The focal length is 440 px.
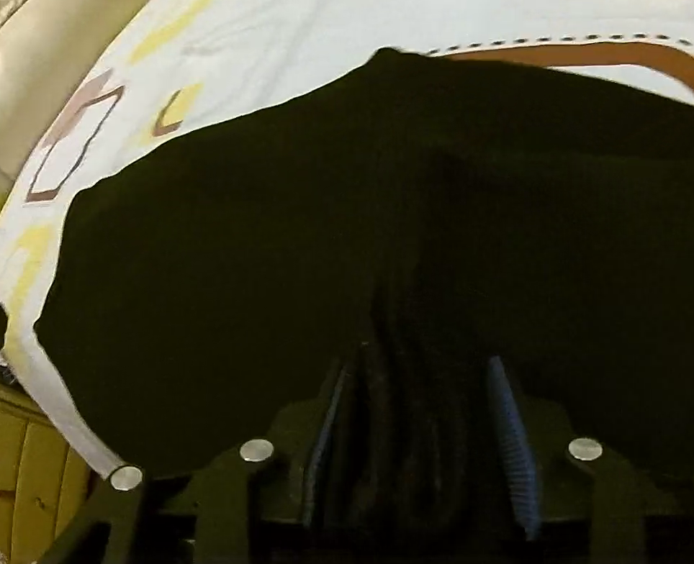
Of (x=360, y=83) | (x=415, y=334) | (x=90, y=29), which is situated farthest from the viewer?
(x=90, y=29)

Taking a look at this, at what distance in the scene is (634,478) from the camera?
0.186ft

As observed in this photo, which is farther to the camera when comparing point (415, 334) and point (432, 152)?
point (432, 152)

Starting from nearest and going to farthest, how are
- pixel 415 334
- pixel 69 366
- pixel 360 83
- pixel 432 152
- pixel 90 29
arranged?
pixel 415 334, pixel 432 152, pixel 360 83, pixel 69 366, pixel 90 29

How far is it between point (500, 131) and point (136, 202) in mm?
235

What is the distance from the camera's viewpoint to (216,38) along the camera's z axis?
17.68 inches

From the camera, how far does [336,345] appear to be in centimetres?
15.6

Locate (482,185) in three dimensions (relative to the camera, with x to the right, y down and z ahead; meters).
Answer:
(0.047, -0.034, 0.147)

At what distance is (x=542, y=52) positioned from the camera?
19.0 cm

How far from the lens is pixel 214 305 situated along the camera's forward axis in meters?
0.198

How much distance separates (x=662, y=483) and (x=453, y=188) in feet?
0.386

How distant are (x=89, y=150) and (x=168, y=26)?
0.287 metres

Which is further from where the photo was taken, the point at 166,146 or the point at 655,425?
the point at 166,146

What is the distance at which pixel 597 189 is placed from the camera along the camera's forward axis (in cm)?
12.6

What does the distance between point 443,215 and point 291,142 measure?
10.7cm

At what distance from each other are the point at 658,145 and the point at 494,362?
0.333ft

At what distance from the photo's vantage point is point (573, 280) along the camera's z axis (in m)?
0.120

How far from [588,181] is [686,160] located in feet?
0.127

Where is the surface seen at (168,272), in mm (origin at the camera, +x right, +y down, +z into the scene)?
(-98, -4, 227)

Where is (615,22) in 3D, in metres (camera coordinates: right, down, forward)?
(0.139, -0.140, 0.174)

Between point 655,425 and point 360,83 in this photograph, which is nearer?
point 655,425

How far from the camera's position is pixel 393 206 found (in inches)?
6.38

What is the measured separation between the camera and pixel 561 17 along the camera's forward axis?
194 mm
